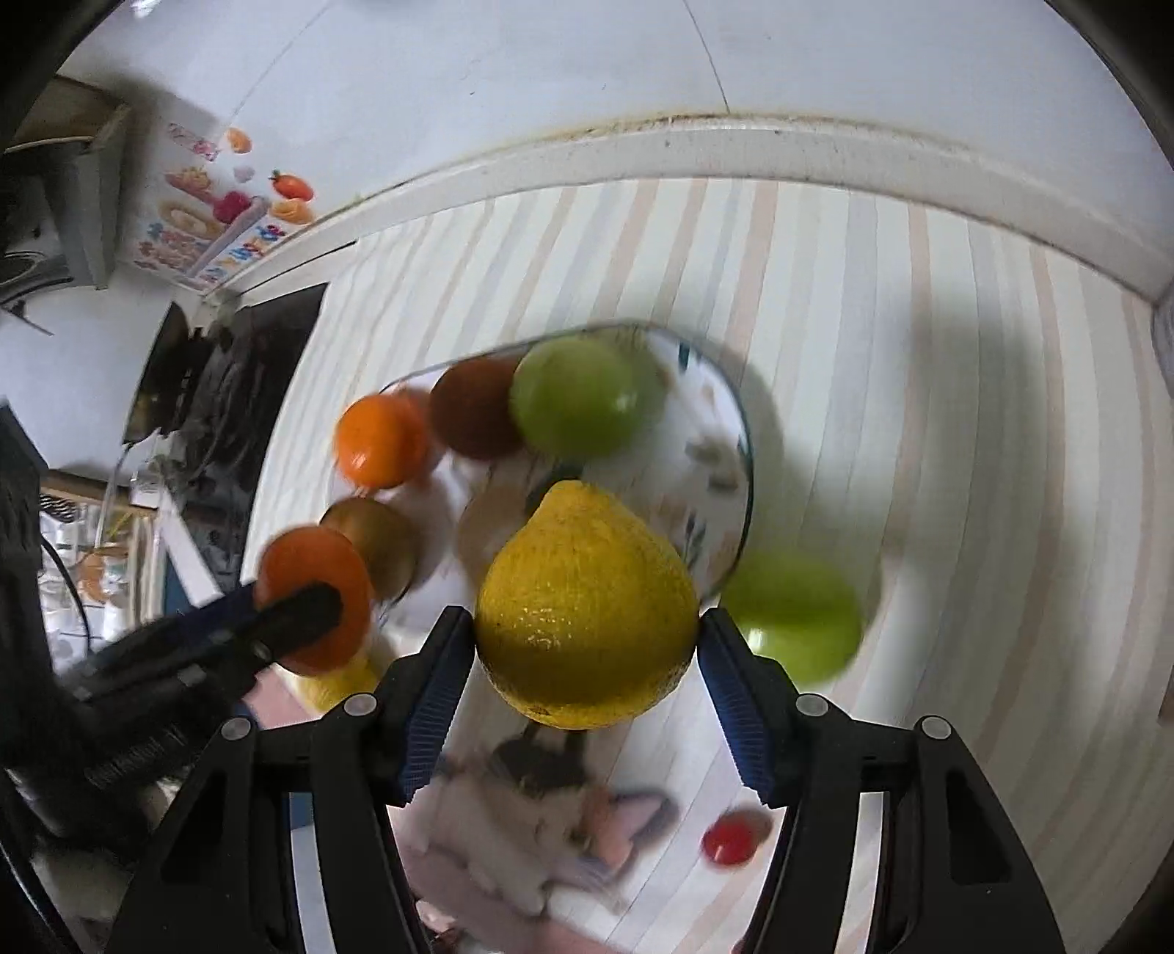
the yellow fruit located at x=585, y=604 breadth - 53 mm
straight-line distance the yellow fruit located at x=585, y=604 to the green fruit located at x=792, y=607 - 81 mm
